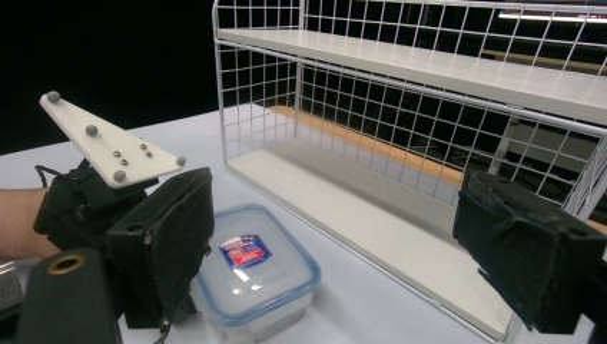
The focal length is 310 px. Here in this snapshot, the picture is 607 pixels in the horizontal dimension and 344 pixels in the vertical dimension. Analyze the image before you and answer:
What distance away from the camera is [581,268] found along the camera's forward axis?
0.192 feet

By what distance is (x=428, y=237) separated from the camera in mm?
350

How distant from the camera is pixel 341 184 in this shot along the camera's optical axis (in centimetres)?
44.1

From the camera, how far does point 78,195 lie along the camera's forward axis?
0.663 feet

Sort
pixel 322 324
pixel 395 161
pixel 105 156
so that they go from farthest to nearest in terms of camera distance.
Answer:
pixel 395 161, pixel 322 324, pixel 105 156

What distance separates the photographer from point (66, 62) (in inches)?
25.98

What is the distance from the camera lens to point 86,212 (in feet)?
0.685

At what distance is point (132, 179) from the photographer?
0.625 ft

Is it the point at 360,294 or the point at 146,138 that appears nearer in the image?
the point at 360,294

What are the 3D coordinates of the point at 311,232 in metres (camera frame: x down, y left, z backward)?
(0.072, -0.010, -0.367)

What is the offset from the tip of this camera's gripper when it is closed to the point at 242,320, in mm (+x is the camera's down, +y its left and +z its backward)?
(94, 50, -97)

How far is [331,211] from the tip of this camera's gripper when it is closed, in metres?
0.275

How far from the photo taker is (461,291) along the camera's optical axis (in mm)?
286

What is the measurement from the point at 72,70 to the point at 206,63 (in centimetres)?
30.9

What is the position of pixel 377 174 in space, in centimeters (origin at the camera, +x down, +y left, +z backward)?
(0.4, -11.2, -47.2)

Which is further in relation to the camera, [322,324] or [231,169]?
[231,169]

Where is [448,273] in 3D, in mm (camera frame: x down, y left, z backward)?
(100, -144, -305)

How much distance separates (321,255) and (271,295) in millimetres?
117

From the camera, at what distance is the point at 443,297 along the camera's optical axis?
27.9 centimetres

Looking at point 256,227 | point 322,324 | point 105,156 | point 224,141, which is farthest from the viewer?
point 224,141

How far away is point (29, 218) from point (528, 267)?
0.901ft

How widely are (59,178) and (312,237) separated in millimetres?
244

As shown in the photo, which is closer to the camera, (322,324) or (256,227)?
(322,324)

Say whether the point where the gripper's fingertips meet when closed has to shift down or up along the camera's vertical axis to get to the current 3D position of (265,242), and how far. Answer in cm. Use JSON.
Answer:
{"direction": "down", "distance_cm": 5.6}

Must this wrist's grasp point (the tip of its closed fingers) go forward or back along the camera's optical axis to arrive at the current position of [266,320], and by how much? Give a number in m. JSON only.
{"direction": "forward", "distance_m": 0.112}

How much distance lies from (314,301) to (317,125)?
416 mm

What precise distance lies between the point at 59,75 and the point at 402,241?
29.93 inches
